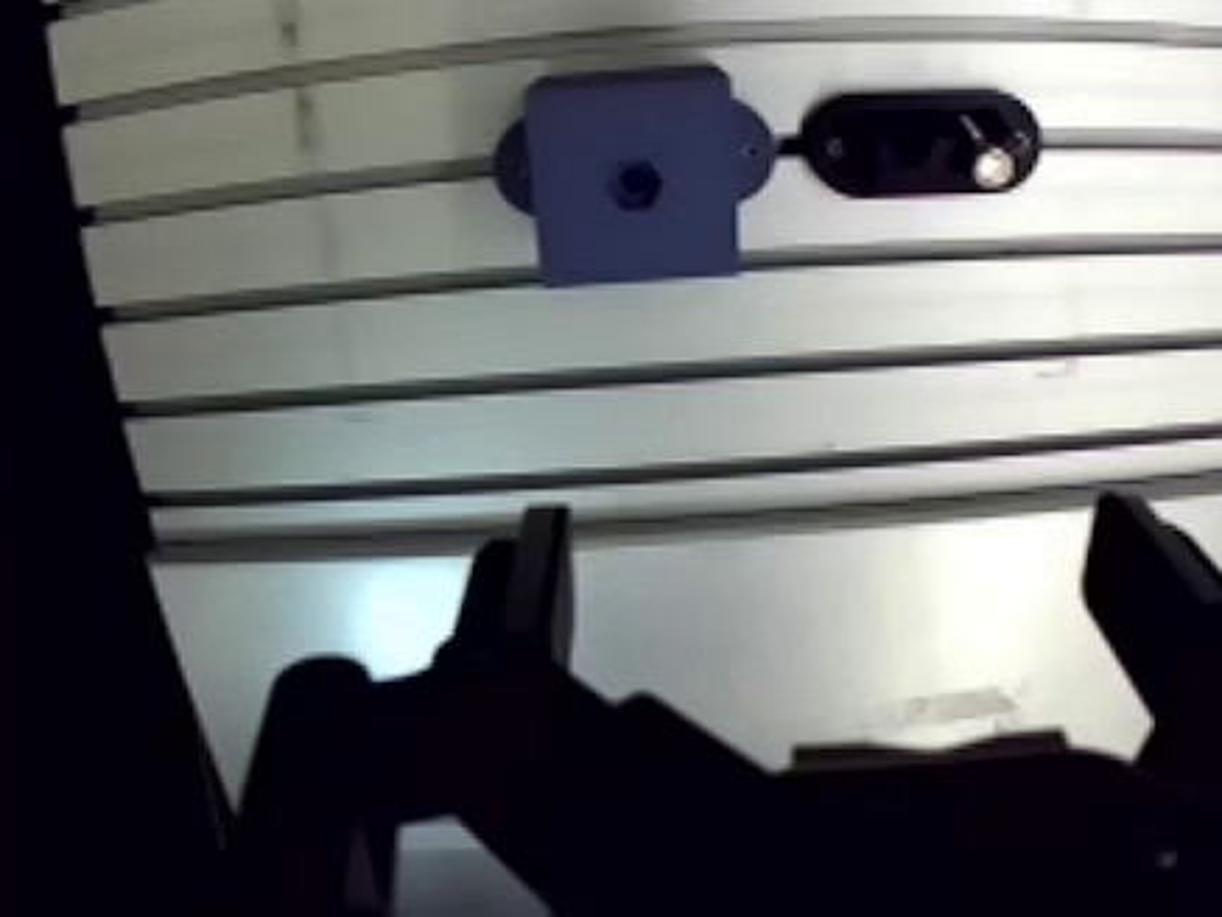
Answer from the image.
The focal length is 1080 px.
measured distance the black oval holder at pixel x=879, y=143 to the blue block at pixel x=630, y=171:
5 inches
